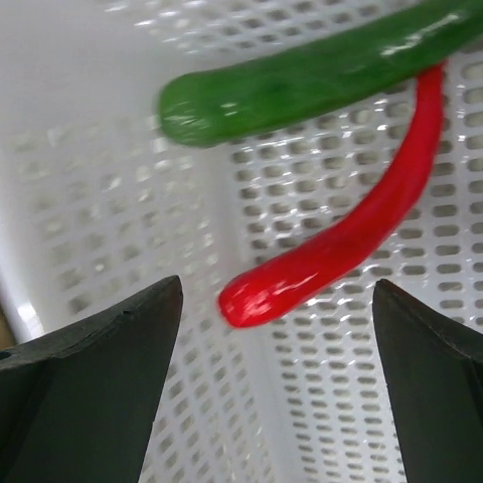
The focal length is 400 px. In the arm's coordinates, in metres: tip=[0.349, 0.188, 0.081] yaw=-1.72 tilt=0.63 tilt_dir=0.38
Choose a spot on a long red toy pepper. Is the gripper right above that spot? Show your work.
Long red toy pepper: at (268, 291)
Going straight down, the gripper lands at: (304, 255)
Gap right in the picture ≈ -0.016 m
Gap up in the picture ≈ -0.019 m
Picture right, in the arm's axes = (cos(yaw), sin(yaw)) = (cos(-1.72), sin(-1.72)) = (-0.149, -0.989)
Picture up, in the arm's axes = (-sin(yaw), cos(yaw)) = (0.989, -0.149)
Move = gap right · picture right + gap up · picture up = -0.016 · (-0.149, -0.989) + (-0.019) · (0.989, -0.149) = (-0.016, 0.019) m
Target = tip + move = (0.349, 0.188) + (-0.016, 0.019) = (0.333, 0.207) m
Length of the move = √((-0.016)² + 0.019²) = 0.025 m
Lined up (within 0.02 m)? 0.025 ≥ 0.02, so no
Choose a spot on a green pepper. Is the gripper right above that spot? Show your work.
Green pepper: at (264, 95)
Going straight down, the gripper lands at: (304, 255)
Gap right in the picture ≈ -0.015 m
Gap up in the picture ≈ 0.068 m
Picture right, in the arm's axes = (cos(yaw), sin(yaw)) = (cos(-1.72), sin(-1.72)) = (-0.149, -0.989)
Picture up, in the arm's axes = (-sin(yaw), cos(yaw)) = (0.989, -0.149)
Move = gap right · picture right + gap up · picture up = -0.015 · (-0.149, -0.989) + 0.068 · (0.989, -0.149) = (0.069, 0.005) m
Target = tip + move = (0.349, 0.188) + (0.069, 0.005) = (0.418, 0.193) m
Length of the move = √(0.069² + 0.005²) = 0.069 m
Lined up (within 0.02 m)? 0.069 ≥ 0.02, so no
